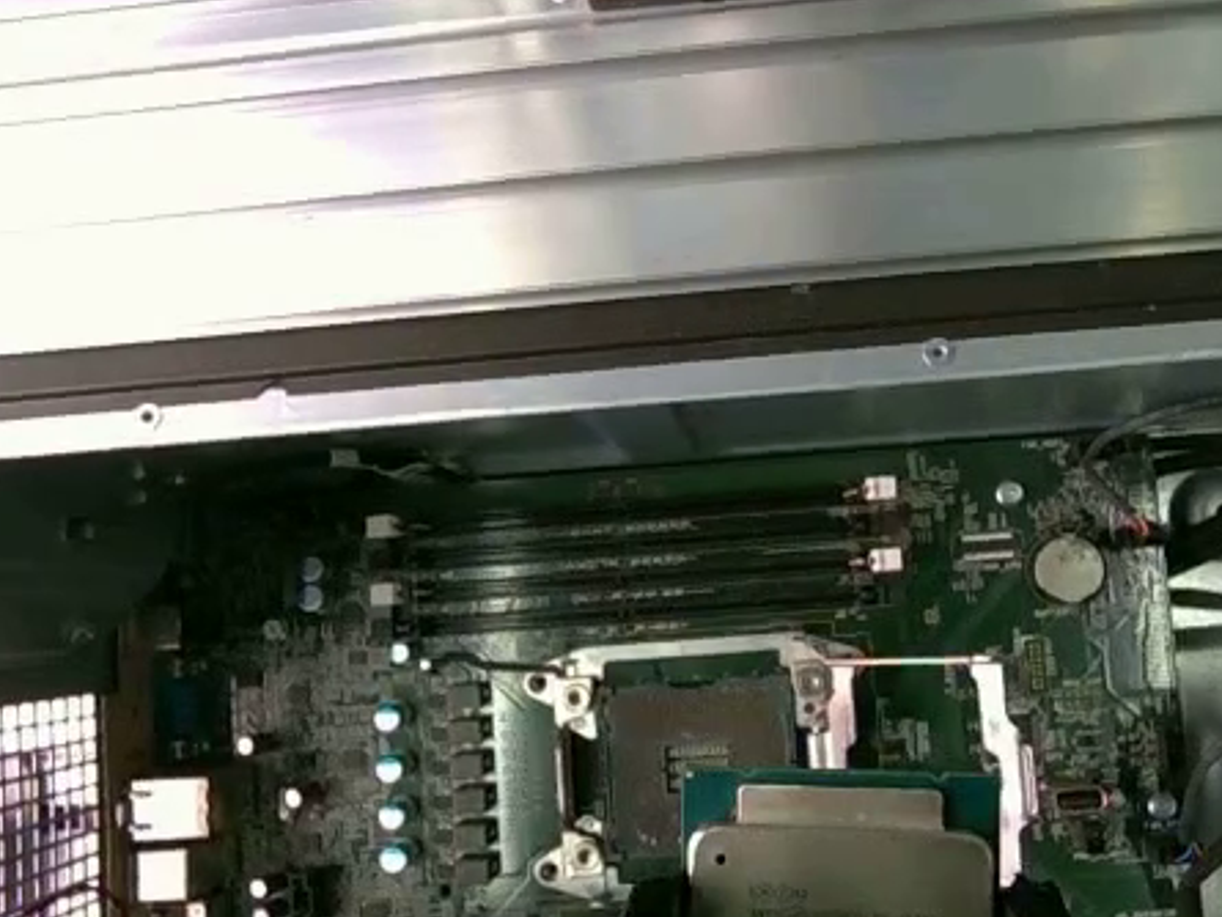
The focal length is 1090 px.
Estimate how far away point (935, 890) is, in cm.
14.6
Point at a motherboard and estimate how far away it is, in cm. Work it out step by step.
Position in the image: (470, 682)
Edges: (162, 759), (1173, 698)
Span in the image = sqrt((1173 - 162)**2 + (759 - 698)**2) = 1013 px
True span ~ 30.2 cm
Distance = focal length * true span / span in the image = 1090 * 30.2 / 1013 = 32.5 cm
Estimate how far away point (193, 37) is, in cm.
38.7
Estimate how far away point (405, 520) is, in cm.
33.3
